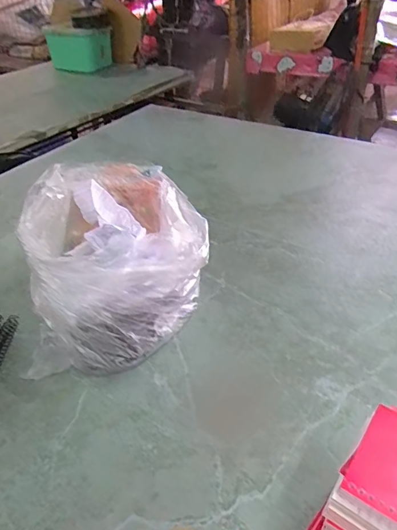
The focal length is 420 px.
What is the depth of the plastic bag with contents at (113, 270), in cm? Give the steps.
Opposite edges: (112, 163), (112, 373)
Actual size ≈ 30.3 cm
Size in pixels = 373 - 163 = 210 px
Depth = focal length · actual size / size in pixels = 420 · 30.3 / 210 = 60.6 cm
